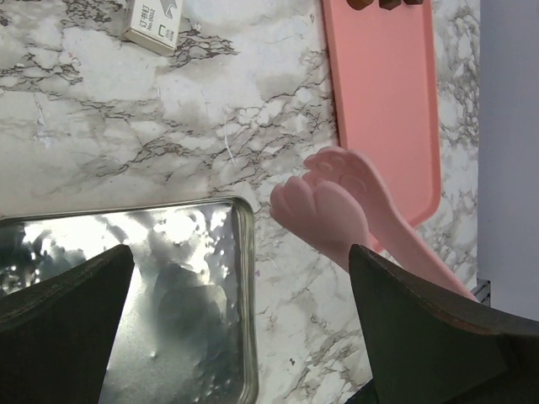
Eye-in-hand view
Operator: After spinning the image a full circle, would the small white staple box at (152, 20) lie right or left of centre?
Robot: left
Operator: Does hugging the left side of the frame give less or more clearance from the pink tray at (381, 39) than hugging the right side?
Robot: more
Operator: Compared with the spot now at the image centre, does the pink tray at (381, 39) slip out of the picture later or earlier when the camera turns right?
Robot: later
